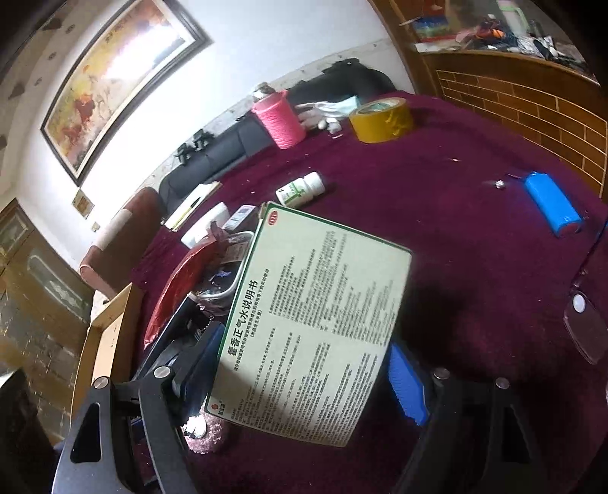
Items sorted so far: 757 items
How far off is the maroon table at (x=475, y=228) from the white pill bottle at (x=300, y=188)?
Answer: Approximately 8.3 inches.
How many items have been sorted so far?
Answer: So far, 757 items have been sorted.
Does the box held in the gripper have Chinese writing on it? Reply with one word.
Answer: Yes
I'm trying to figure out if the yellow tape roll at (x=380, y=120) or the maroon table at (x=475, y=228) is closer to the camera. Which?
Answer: The maroon table.
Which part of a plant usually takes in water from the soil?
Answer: The roots
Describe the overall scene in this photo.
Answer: A gripper is holding up a printed box in front of a table covered with a dark purple cloth. Various household items are scattered across the table. Behind it are a white wall, some seating and a wooden door.
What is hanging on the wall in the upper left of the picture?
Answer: It is a framed painting.
